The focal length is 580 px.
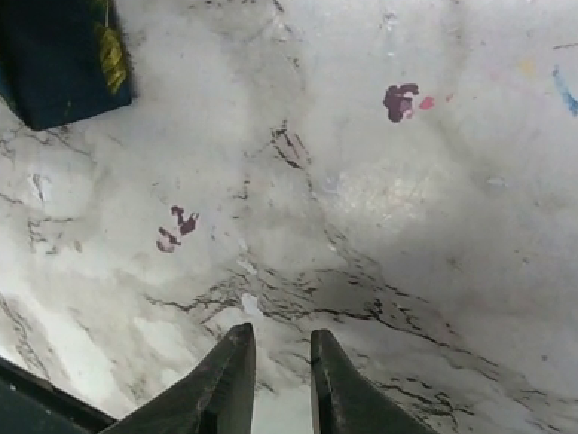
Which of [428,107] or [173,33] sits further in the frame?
[173,33]

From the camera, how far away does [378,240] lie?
151 mm

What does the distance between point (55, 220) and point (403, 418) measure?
171mm

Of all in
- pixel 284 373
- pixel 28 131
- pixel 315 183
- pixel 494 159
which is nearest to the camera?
pixel 494 159

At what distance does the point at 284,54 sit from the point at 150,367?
0.401 feet

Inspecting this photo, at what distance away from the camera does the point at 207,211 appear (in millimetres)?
179

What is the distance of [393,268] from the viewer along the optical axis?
0.493 feet

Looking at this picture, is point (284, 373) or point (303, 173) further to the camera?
point (284, 373)

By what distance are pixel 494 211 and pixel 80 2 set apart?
13.3 centimetres

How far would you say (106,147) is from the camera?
7.65 inches

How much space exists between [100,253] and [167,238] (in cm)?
3.4

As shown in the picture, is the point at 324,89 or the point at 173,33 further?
the point at 173,33

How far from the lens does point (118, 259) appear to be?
205mm

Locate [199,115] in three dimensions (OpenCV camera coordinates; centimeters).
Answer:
(-2.6, -2.9, 17.1)

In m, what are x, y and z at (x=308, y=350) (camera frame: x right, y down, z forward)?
(0.006, 0.040, 0.171)

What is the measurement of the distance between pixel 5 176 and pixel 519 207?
188 mm

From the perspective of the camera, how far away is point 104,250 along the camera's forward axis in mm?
207

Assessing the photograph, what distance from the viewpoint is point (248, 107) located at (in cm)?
16.2

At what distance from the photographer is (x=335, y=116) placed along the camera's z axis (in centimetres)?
14.9

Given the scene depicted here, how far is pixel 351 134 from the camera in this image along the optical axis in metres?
0.148

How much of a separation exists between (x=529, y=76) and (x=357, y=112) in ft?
0.133

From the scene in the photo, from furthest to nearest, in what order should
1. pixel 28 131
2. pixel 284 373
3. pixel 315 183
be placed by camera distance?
pixel 28 131 → pixel 284 373 → pixel 315 183

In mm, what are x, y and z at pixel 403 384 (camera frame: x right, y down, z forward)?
(31, 46, 156)
